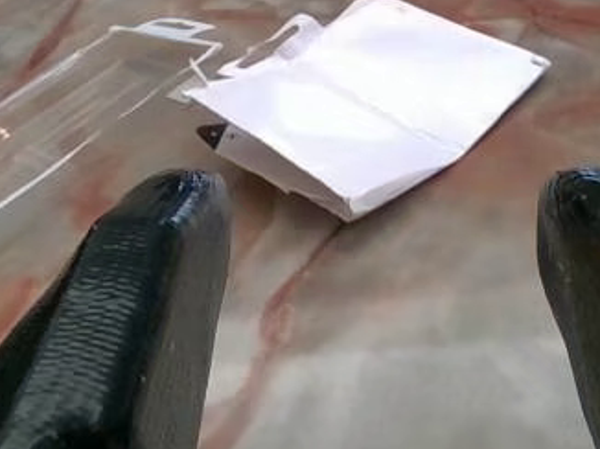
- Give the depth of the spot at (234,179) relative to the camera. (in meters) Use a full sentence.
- From the viewpoint of this photo, the spot at (234,179) is 0.271 m away.
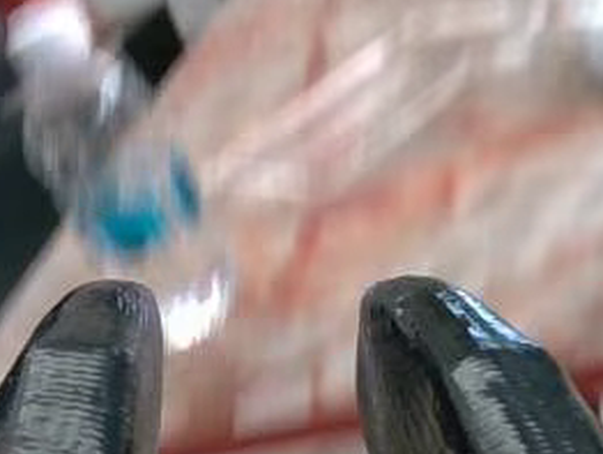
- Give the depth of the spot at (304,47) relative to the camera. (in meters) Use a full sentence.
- From the viewpoint of this photo, the spot at (304,47) is 0.682 m away.
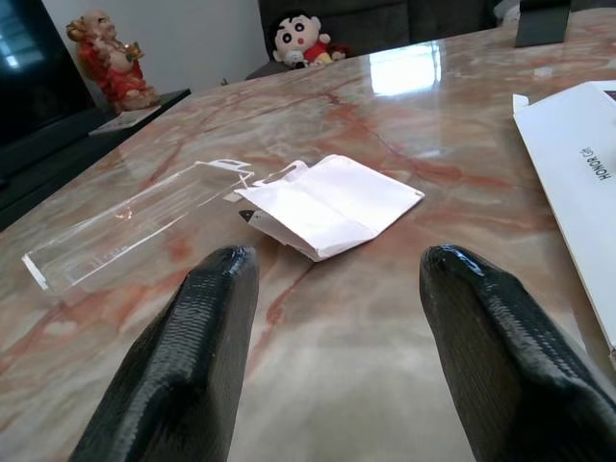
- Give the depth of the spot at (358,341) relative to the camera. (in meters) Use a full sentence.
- From the viewpoint of this photo, the spot at (358,341) is 0.180 m away.
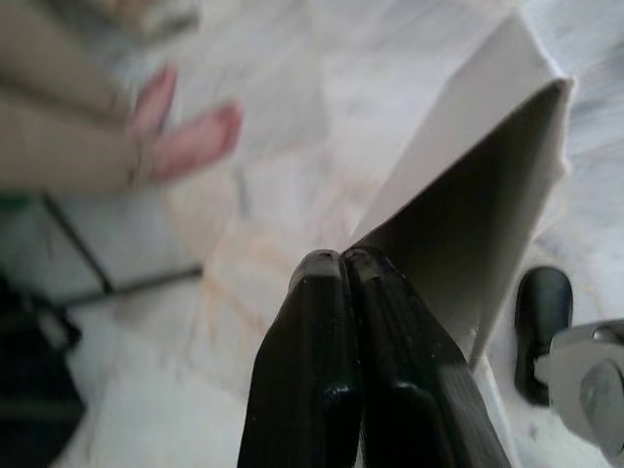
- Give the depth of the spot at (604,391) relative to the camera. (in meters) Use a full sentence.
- From the viewpoint of this photo, the spot at (604,391) is 0.294 m away.
